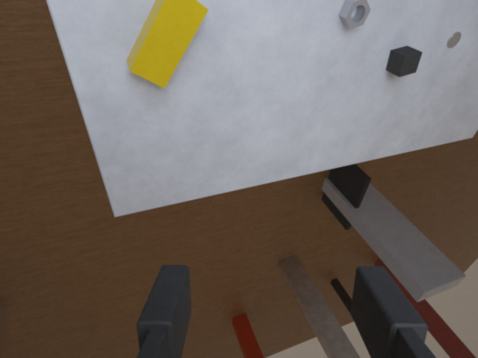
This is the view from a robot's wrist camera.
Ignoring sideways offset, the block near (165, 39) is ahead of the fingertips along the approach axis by 255 millimeters.
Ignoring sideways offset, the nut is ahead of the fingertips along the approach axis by 367 millimeters.
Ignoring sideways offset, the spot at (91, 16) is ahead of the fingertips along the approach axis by 253 millimeters.
